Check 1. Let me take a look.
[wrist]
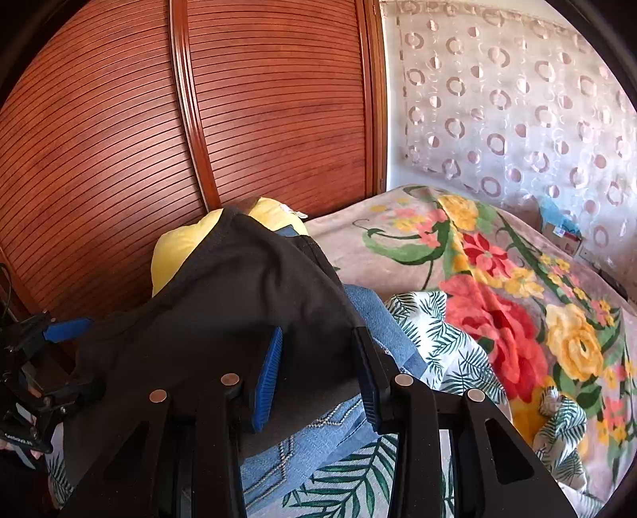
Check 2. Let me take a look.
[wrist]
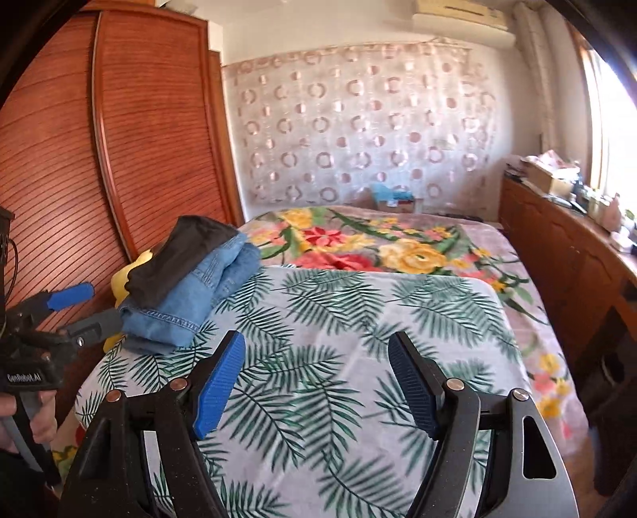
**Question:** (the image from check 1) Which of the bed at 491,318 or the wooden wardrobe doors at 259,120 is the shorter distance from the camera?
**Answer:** The bed

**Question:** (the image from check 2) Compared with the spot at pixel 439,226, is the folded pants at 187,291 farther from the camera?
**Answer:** No

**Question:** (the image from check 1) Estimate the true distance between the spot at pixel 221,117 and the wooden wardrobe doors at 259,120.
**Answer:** 4.7 inches

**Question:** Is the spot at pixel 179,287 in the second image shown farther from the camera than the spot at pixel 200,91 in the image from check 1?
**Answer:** No

